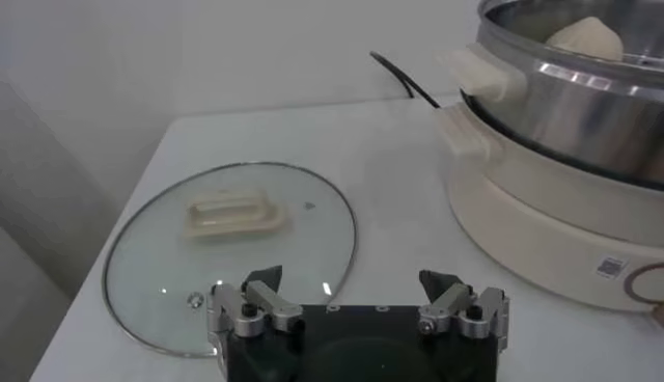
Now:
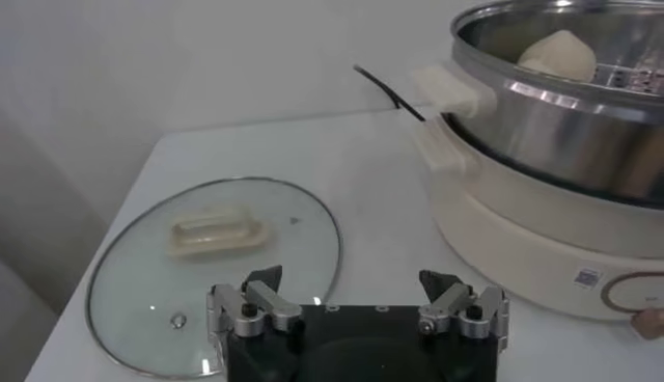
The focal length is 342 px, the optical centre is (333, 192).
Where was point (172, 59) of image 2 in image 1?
[188, 43]
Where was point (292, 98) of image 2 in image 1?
[306, 85]
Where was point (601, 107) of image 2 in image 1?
[635, 89]
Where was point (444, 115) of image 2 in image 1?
[467, 101]
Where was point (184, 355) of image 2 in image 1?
[198, 334]
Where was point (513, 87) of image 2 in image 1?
[542, 69]
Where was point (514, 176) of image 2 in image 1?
[539, 162]
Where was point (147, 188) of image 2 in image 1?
[162, 171]
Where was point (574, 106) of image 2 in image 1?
[606, 88]
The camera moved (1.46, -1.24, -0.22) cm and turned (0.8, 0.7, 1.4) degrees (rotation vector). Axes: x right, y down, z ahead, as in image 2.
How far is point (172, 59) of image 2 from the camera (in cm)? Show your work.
Same point in image 1: (188, 43)
Lens distortion: small
With the camera's turn undone = (188, 43) rotated by (-0.8, -0.7, -1.4) degrees = (180, 51)
Shift in x = 180 - 172 = 8 px, too small to triangulate
Estimated depth ≈ 56.5 cm
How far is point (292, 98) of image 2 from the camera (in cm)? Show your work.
Same point in image 1: (306, 85)
Lens distortion: small
With the camera's turn undone = (306, 85) rotated by (-0.8, -0.7, -1.4) degrees = (299, 91)
Shift in x = 299 - 292 = 7 px, too small to triangulate
Estimated depth ≈ 63.8 cm
